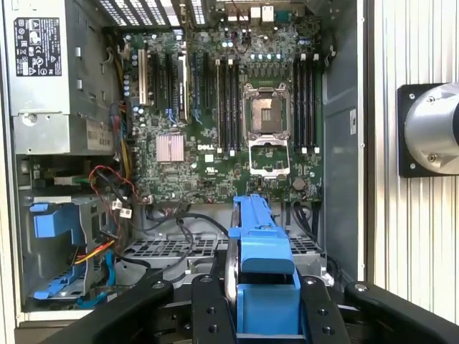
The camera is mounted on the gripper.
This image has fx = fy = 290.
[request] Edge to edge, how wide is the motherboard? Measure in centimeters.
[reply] Approximately 31.5 centimeters.
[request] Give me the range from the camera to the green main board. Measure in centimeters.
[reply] Approximately 47.0 centimeters.
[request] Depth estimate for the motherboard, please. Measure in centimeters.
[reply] Approximately 46.1 centimeters.
